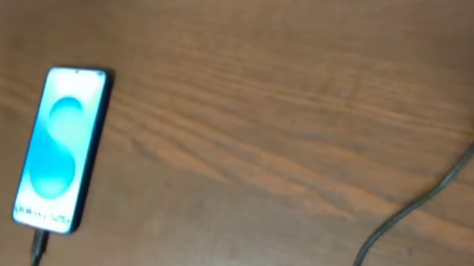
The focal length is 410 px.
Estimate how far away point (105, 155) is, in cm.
37.6
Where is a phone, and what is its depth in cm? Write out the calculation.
Position in the image: (77, 90)
Opposite edges: (43, 228), (81, 67)
Size in pixels = √((81 - 43)² + (228 - 67)²) = 165 px
Real size ≈ 15.7 cm
Depth = focal length · real size / size in pixels = 410 · 15.7 / 165 = 39.0 cm
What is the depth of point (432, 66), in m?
0.305
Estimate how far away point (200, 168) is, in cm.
34.6
